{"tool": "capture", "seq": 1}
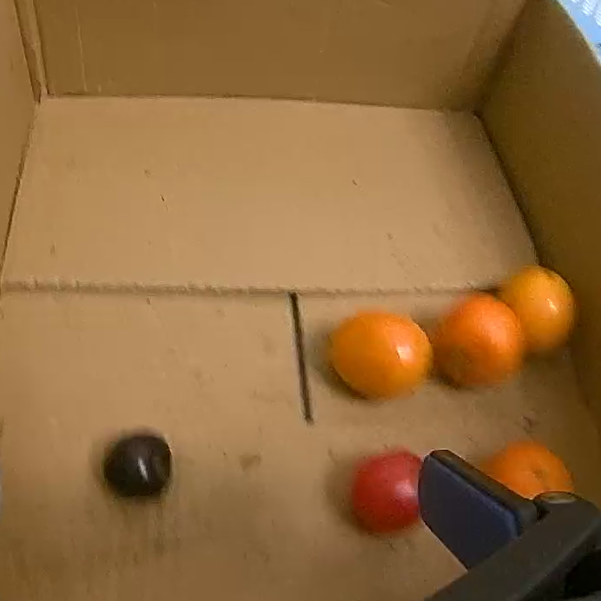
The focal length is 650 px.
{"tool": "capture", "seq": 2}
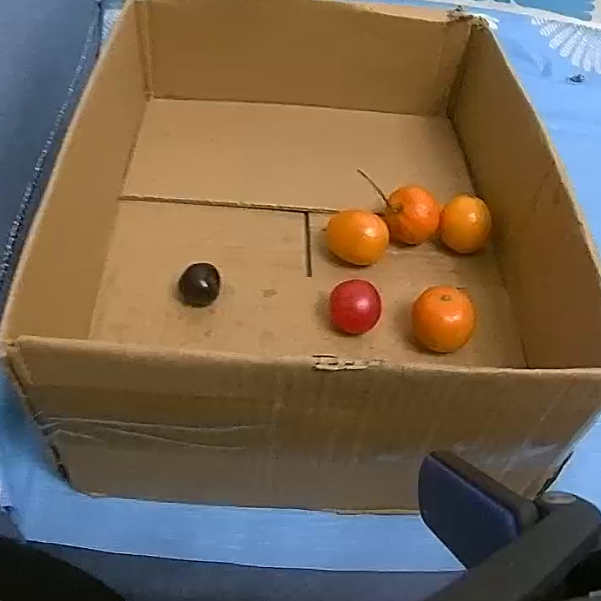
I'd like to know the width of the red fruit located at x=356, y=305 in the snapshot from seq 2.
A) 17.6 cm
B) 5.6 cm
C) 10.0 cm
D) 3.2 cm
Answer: D
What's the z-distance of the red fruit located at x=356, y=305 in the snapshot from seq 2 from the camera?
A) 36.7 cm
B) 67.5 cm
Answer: A
